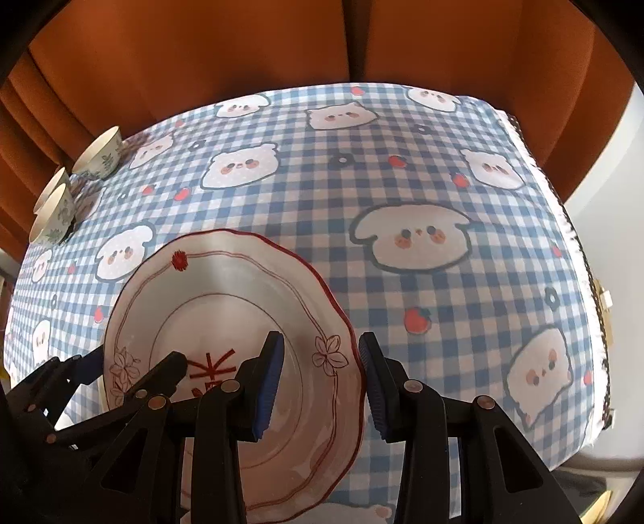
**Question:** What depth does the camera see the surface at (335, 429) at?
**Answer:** 94 millimeters

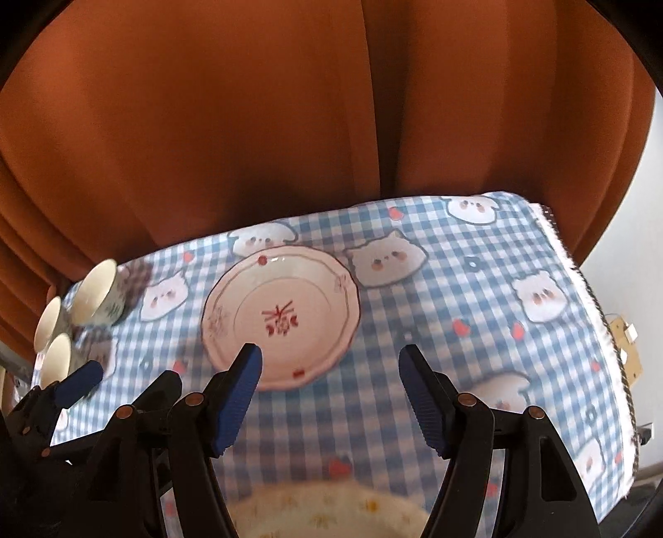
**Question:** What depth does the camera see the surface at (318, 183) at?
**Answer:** 345 millimeters

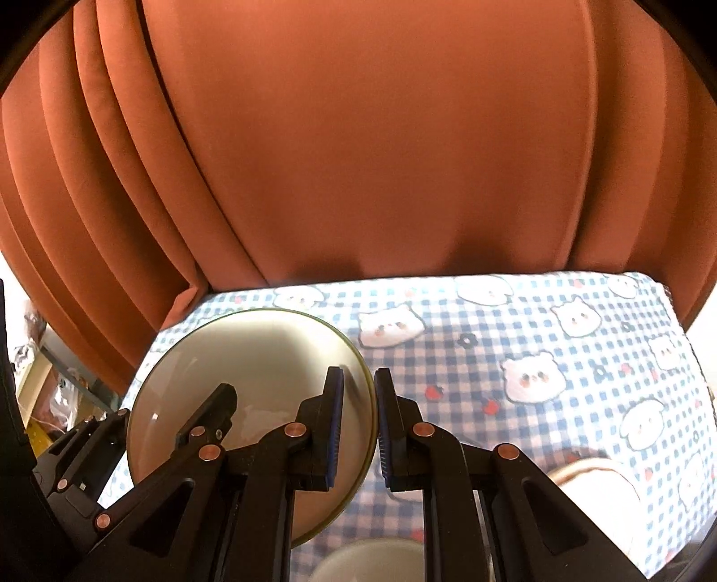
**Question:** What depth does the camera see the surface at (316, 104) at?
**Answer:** 278 millimeters

